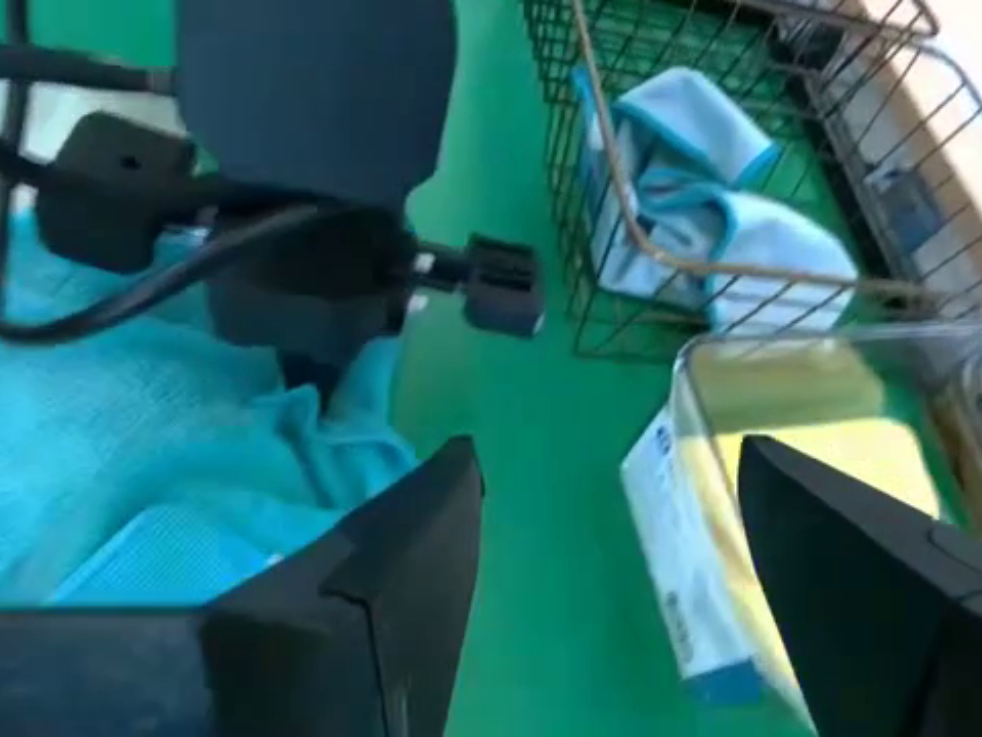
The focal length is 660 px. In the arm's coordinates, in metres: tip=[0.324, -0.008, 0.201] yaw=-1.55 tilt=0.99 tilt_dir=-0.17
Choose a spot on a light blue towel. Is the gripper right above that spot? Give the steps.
Light blue towel: at (121, 469)
Where the gripper would land: (432, 688)
Gap right in the picture ~ -0.128 m
Gap up in the picture ~ 0.060 m
Picture right, in the arm's axes = (cos(yaw), sin(yaw)) = (cos(-1.55), sin(-1.55)) = (0.021, -1.000)
Picture up, in the arm's axes = (-sin(yaw), cos(yaw)) = (1.000, 0.021)
Move = gap right * picture right + gap up * picture up = -0.128 * (0.021, -1.000) + 0.060 * (1.000, 0.021) = (0.057, 0.129) m
Goal = tip + move = (0.324, -0.008) + (0.057, 0.129) = (0.381, 0.121) m
Distance to move = sqrt(0.057**2 + 0.129**2) = 0.141 m
Lined up (within 0.02 m)? 0.141 >= 0.02, so no
